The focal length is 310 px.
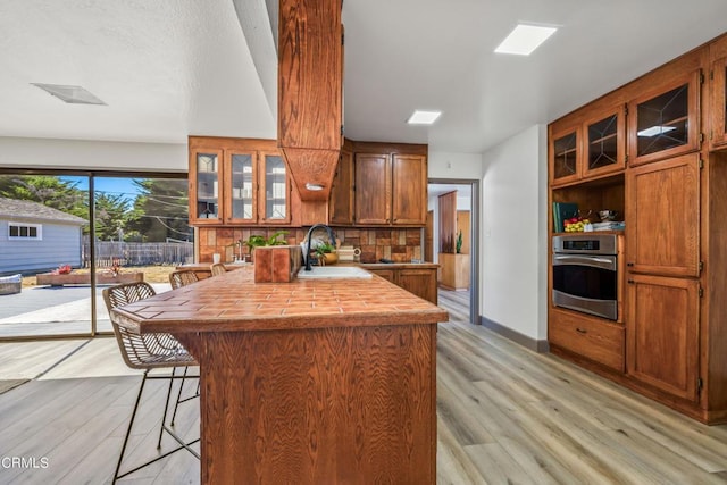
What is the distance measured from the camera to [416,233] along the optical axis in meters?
4.43

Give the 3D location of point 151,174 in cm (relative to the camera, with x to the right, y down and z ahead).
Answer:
(-275, -88, 404)

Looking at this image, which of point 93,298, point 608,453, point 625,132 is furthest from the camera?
point 93,298

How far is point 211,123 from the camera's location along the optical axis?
335 centimetres

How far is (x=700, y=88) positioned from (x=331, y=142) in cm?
245

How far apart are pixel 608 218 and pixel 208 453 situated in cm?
339

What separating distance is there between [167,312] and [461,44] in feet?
7.21

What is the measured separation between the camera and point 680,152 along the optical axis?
2.11 m

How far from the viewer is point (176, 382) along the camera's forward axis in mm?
2559

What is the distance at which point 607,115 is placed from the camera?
2.69 m

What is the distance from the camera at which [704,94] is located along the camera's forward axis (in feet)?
6.54

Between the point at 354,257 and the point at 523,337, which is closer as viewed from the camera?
the point at 523,337

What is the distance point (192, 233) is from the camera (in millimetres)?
4156

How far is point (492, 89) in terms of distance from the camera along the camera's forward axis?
2.61m

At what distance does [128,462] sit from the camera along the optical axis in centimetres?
162

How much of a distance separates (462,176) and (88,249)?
505 centimetres

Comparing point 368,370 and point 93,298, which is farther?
point 93,298

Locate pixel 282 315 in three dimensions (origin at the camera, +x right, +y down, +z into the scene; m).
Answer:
(-0.24, 0.21, 0.92)

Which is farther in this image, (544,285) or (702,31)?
(544,285)

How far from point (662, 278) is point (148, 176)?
538 centimetres

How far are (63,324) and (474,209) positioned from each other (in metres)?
5.60

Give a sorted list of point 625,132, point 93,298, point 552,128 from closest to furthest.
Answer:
point 625,132 → point 552,128 → point 93,298

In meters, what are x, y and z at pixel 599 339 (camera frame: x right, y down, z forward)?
(2.03, 0.83, 2.68)
